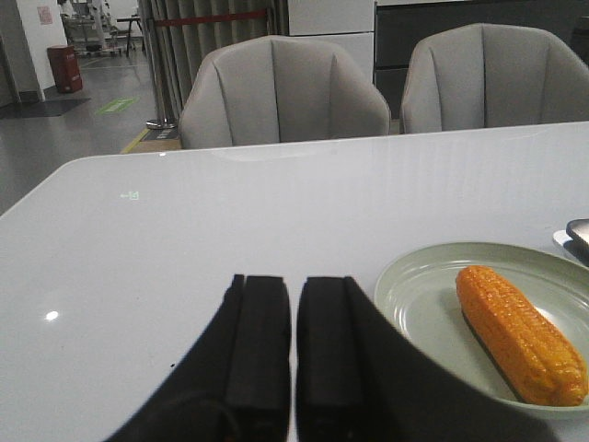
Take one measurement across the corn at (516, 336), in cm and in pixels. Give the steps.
Physical span ≈ 12.3 cm
Edges: (460, 271), (575, 404)
Span in pixels = sqrt((575 - 460)^2 + (404 - 271)^2) = 176 px
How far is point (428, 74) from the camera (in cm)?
109.9
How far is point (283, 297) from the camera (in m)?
0.102
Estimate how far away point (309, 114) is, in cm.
111.6
